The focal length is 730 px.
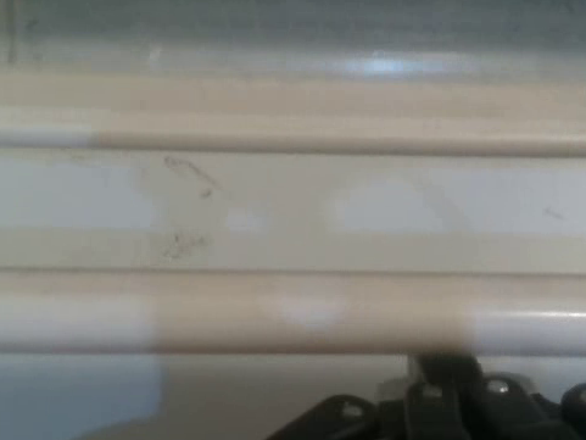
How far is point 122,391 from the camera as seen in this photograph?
27.7 cm

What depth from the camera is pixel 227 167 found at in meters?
0.333

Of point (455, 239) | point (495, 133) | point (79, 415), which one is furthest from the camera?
point (455, 239)

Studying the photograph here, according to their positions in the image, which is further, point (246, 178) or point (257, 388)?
point (246, 178)

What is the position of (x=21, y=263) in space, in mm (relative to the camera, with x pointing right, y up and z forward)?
(-111, -18, 305)

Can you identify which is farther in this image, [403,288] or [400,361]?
[400,361]

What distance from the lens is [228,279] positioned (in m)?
0.170

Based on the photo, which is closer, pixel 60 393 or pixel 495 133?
pixel 495 133

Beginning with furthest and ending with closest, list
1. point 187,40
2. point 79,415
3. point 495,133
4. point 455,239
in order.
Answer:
point 187,40 > point 455,239 > point 79,415 > point 495,133

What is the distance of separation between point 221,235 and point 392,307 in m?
0.158

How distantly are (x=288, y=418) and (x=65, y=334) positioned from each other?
130mm

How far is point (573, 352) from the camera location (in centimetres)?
17.1

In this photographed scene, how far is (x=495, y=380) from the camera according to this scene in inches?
5.57

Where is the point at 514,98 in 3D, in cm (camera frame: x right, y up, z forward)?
(4.8, 2.7, 16.1)

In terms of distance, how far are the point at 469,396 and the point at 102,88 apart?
10.0 cm

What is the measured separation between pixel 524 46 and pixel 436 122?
0.247 metres

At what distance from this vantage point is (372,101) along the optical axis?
0.528 feet

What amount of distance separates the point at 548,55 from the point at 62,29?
0.243 metres

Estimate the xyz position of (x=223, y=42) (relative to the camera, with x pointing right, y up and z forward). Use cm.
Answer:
(-3.5, 8.9, 37.4)

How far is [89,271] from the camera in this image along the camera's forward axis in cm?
17.2

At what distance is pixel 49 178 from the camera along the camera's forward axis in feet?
1.075

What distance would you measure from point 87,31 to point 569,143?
283 mm

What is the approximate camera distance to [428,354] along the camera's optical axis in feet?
0.542
